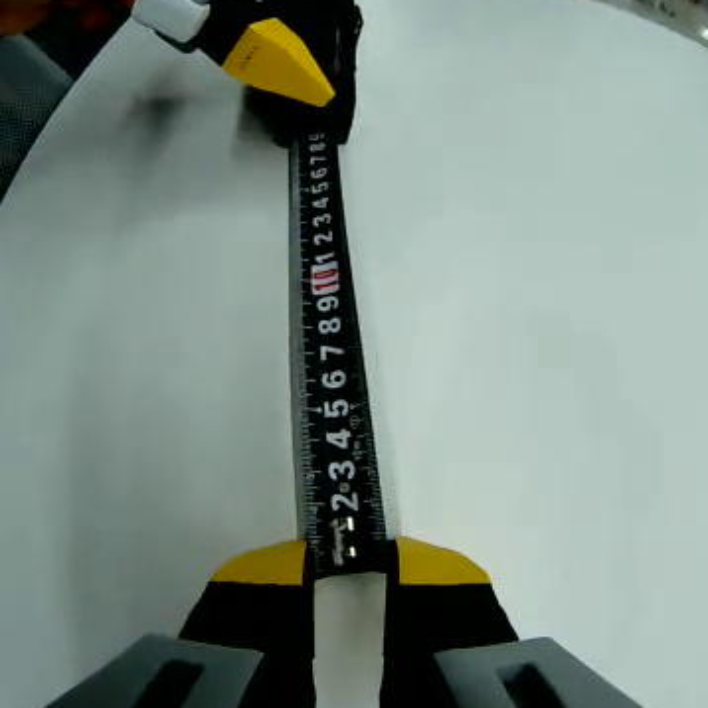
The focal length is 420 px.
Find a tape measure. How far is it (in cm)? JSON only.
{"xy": [337, 461], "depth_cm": 11.7}
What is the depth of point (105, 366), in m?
0.147
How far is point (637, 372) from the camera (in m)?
0.146
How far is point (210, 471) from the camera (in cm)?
13.3
